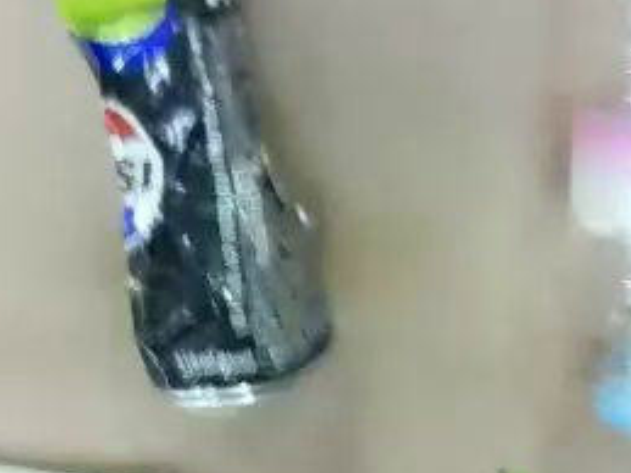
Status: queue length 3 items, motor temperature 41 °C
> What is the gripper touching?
Apparently a crushed dark can
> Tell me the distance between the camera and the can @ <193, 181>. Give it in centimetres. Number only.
22.5
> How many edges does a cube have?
12 edges
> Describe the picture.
A blurry view of a crushed black can with a red, white and blue logo on a tan surface, with a yellow-green tip at its top and pink, white and blue items at the right edge.
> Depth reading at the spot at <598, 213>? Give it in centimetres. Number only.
24.4
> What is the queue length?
3 items
